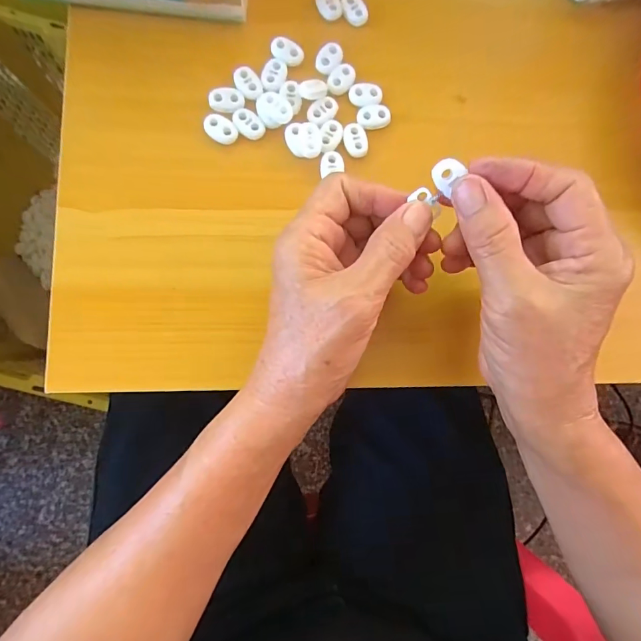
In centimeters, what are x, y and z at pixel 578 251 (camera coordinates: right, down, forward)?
(11.8, -3.2, 19.2)

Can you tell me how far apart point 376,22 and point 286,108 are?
0.332 ft

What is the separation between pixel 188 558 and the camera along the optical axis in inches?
8.44

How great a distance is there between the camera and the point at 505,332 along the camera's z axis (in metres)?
0.197

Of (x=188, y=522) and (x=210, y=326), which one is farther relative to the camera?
(x=210, y=326)

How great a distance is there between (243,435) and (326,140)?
0.626 ft

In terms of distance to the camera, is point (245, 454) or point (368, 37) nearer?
point (245, 454)

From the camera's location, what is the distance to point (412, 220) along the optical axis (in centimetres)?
20.8

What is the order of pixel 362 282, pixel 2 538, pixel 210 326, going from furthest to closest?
pixel 2 538 → pixel 210 326 → pixel 362 282

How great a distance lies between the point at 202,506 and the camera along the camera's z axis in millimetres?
209

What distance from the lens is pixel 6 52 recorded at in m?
0.591

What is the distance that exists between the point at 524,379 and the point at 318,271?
11.1 cm

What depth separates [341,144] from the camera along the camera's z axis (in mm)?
278

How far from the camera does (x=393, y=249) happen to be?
7.80 inches

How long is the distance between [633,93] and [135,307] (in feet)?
1.172

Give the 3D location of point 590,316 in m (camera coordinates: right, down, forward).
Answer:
(0.122, -0.002, 0.190)

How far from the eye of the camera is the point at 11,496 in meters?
0.703

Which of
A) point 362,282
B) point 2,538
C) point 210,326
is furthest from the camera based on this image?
point 2,538

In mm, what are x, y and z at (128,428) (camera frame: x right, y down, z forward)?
(-170, 95, 371)

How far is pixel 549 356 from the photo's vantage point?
192 millimetres

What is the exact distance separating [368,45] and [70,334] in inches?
10.81

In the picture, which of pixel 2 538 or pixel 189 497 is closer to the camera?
pixel 189 497

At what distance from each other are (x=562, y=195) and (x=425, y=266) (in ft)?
0.233
